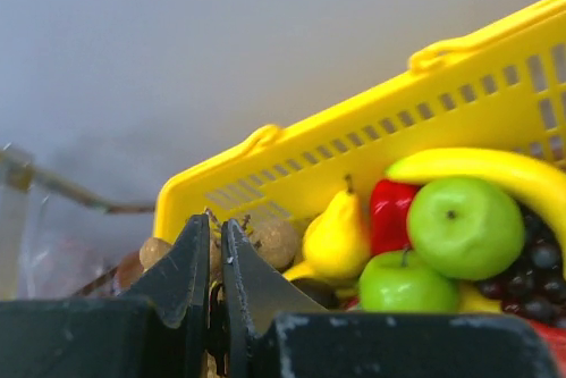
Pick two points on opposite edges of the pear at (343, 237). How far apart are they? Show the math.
Actual span: about 7.3 cm
Edges: (314, 271), (362, 217)
Span in the image = sqrt((362 - 314)^2 + (271 - 217)^2) = 72 px
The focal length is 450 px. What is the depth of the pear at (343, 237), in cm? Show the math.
Distance from the camera = focal length * actual span / span in the image = 450 * 7.3 / 72 = 45.6 cm
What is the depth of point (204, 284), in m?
0.090
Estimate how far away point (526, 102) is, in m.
0.350
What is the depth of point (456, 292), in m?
0.365
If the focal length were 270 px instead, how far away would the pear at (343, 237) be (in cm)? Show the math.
Distance from the camera = focal length * actual span / span in the image = 270 * 7.3 / 72 = 27.4 cm
